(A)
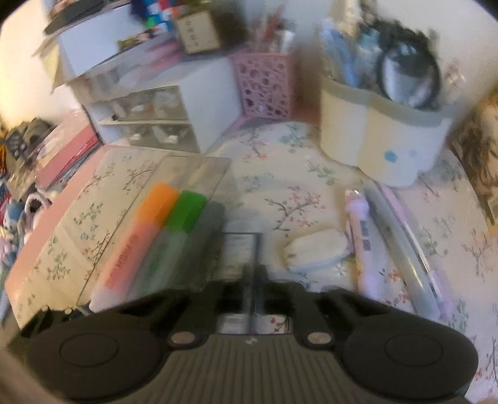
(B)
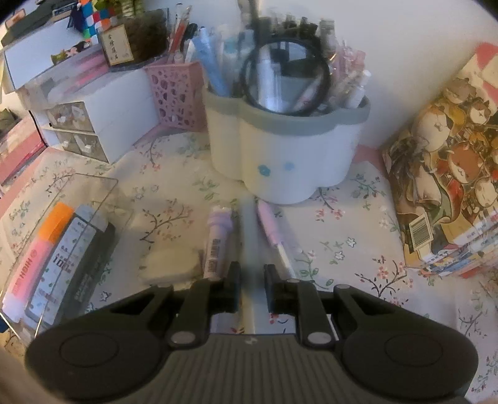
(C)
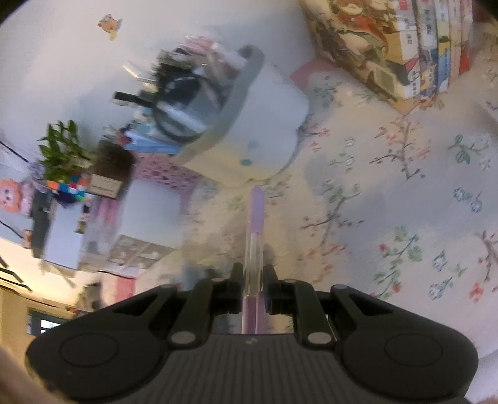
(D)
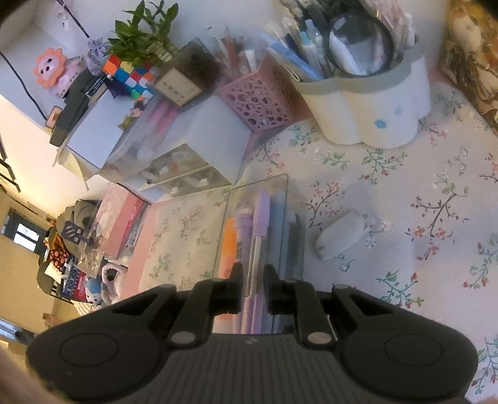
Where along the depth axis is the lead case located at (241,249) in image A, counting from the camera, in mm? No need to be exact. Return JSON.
{"estimate_mm": 187}
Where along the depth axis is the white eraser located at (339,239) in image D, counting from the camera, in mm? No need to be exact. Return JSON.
{"estimate_mm": 188}
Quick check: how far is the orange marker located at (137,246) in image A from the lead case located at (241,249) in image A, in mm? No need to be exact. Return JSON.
{"estimate_mm": 82}
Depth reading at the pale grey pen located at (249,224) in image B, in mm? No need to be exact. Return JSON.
{"estimate_mm": 190}
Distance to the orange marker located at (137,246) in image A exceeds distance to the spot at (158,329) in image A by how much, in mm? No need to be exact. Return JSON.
{"estimate_mm": 90}
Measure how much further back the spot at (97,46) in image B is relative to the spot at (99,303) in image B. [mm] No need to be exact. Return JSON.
{"estimate_mm": 49}
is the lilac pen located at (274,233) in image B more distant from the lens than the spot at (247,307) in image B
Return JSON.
{"estimate": true}
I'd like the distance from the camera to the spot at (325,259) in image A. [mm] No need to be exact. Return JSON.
{"estimate_mm": 162}
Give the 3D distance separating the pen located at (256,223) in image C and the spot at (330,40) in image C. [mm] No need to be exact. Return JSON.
{"estimate_mm": 208}
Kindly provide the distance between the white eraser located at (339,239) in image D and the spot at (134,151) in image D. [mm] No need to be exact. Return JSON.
{"estimate_mm": 275}
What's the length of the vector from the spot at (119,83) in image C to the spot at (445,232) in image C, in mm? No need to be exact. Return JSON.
{"estimate_mm": 388}
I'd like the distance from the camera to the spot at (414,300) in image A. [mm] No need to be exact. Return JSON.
{"estimate_mm": 133}
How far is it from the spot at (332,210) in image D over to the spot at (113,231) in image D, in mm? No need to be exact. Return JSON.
{"estimate_mm": 571}
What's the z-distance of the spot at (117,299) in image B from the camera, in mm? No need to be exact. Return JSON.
{"estimate_mm": 154}
